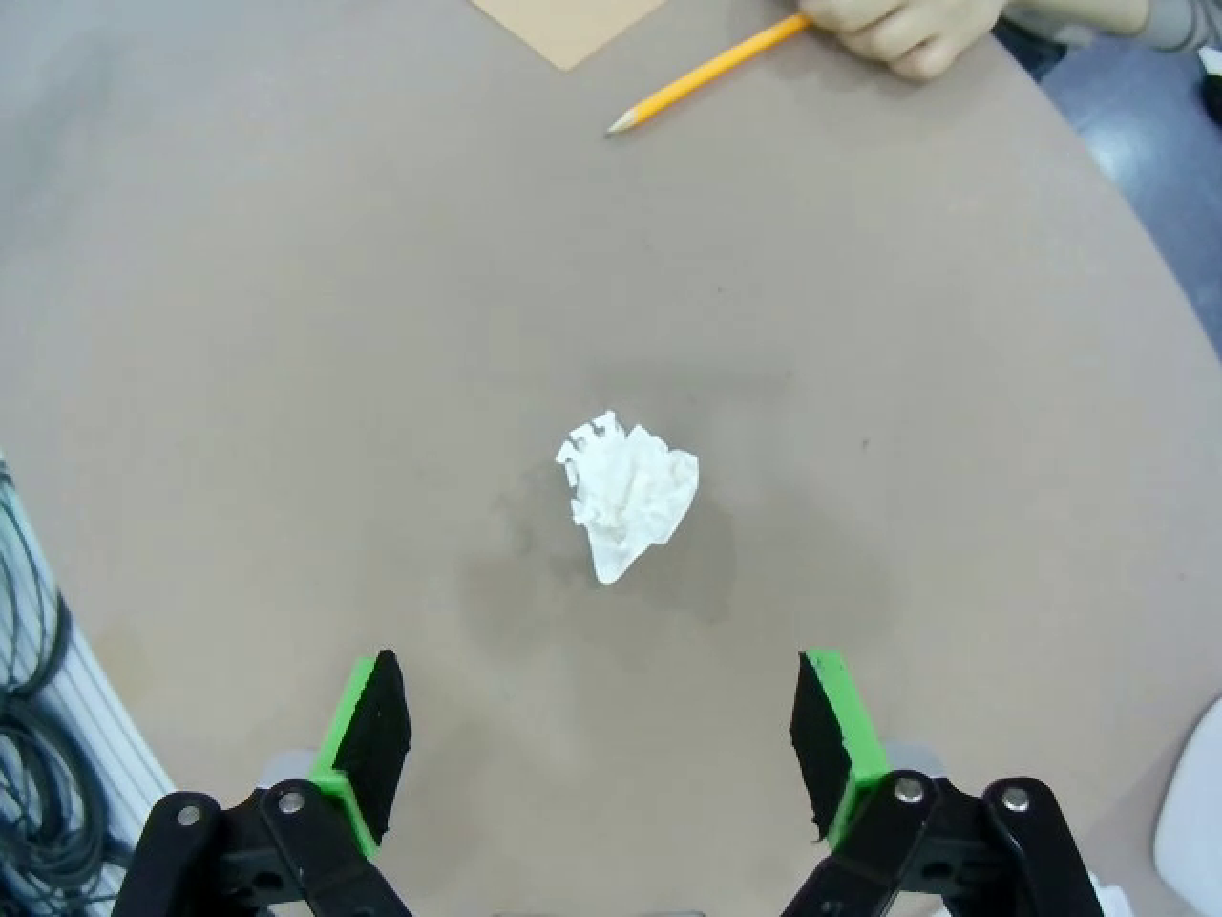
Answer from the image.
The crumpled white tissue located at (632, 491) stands 4cm high.
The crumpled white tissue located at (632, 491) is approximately 5cm in width.
